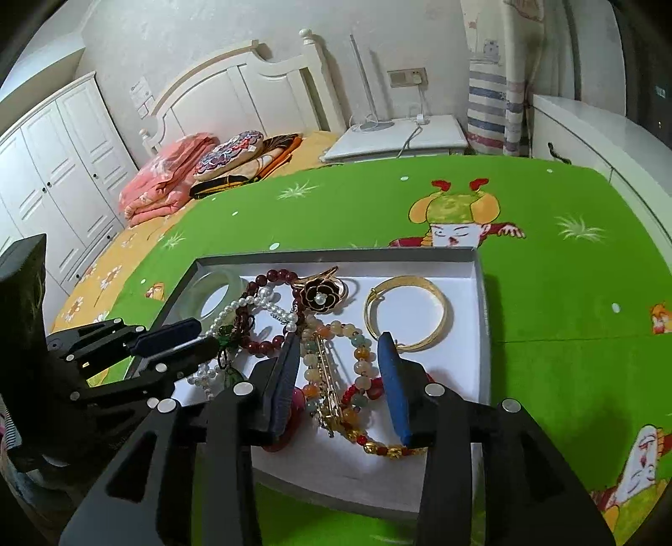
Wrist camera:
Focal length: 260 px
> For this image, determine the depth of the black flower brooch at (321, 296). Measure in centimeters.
Looks like 19.2 cm.
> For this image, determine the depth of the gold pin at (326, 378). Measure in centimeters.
Looks like 16.2 cm.
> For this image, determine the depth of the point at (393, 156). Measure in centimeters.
Looks like 81.2 cm.
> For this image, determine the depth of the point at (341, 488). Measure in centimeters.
Looks like 11.4 cm.
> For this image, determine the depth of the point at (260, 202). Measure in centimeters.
Looks like 39.6 cm.
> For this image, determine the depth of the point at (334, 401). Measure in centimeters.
Looks like 14.7 cm.
